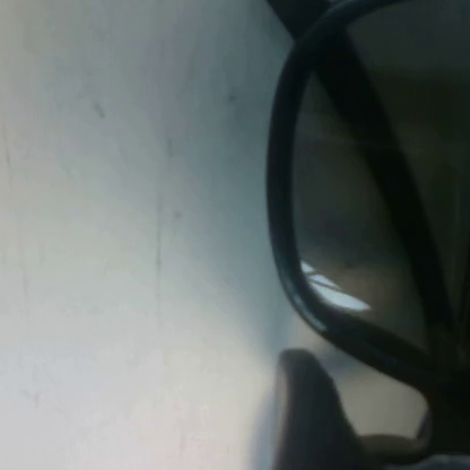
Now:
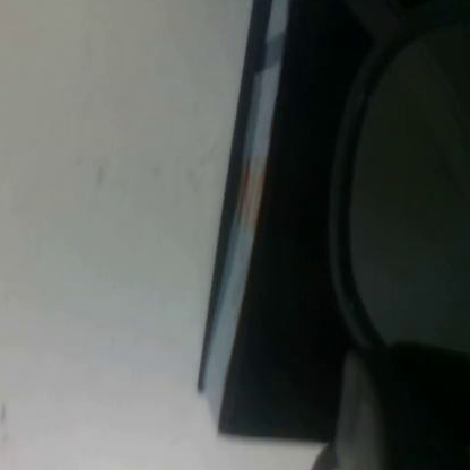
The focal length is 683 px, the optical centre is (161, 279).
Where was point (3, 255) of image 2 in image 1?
out of view
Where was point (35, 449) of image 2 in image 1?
out of view
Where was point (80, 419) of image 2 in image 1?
out of view
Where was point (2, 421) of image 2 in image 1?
out of view
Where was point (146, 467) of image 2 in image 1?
out of view
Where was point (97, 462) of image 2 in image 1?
out of view
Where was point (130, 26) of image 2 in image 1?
out of view
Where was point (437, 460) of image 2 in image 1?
on the gripper
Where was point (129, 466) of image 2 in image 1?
out of view
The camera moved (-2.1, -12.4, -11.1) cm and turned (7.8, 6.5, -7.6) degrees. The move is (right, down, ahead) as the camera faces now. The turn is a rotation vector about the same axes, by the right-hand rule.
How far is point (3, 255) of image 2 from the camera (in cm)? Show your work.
In image 1: out of view, so can't triangulate
Estimated depth ≈ 21.4 cm
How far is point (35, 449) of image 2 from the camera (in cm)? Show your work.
In image 1: out of view, so can't triangulate
Estimated depth ≈ 22.4 cm
